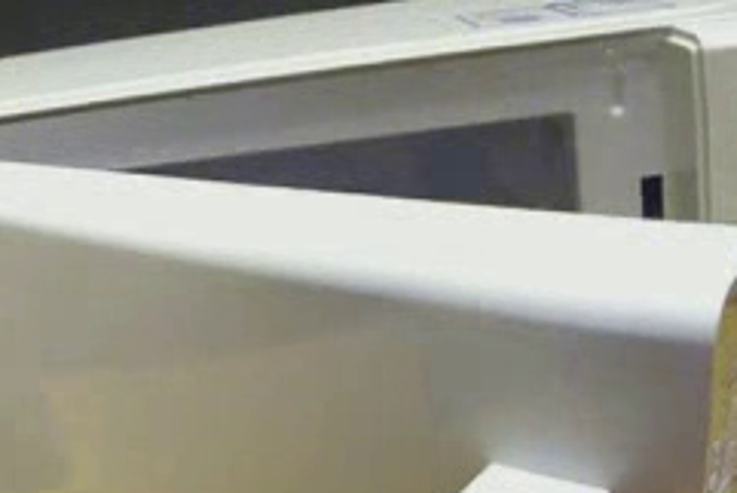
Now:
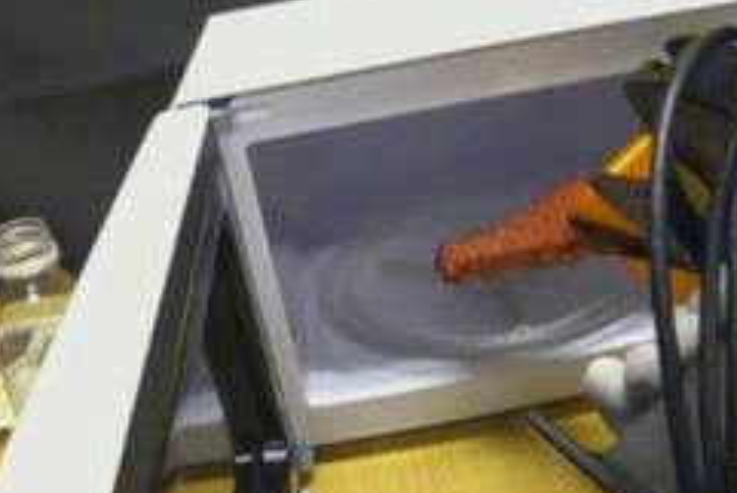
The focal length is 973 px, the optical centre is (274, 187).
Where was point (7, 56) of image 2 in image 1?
out of view
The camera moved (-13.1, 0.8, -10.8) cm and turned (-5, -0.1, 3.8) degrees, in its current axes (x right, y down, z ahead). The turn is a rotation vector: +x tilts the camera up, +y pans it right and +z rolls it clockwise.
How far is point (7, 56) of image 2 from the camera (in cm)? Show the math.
In image 1: out of view, so can't triangulate
Depth by eye ≈ 84.1 cm
